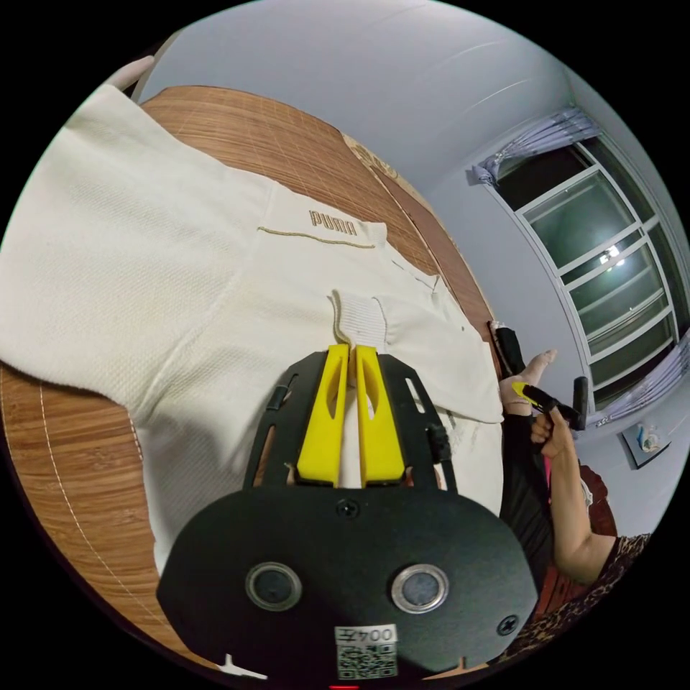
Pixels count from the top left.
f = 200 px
(1) i need the depth for the surface at [237, 310]
I need it in cm.
Solution: 13.3 cm.
(2) What depth does the camera see the surface at [410, 269] at? I need it in cm.
Solution: 37.0 cm.
(3) What's the distance to the surface at [479, 265] from the camera position? I need it in cm.
Solution: 158.2 cm.
(4) How far back from the lens is the surface at [483, 414]? I need it in cm.
Solution: 36.4 cm.
(5) How much distance separates the camera from the surface at [476, 428]? I need it in cm.
Solution: 33.4 cm.
(6) Measure the surface at [410, 269] to the surface at [237, 310], straight line. I need it in cm.
Solution: 33.9 cm.
(7) Compute the depth of the surface at [333, 241] in camera coordinates. I need it in cm.
Solution: 24.0 cm.
(8) What is the Euclidean distance between the surface at [483, 414] and the surface at [256, 186]? I need it in cm.
Solution: 54.6 cm.
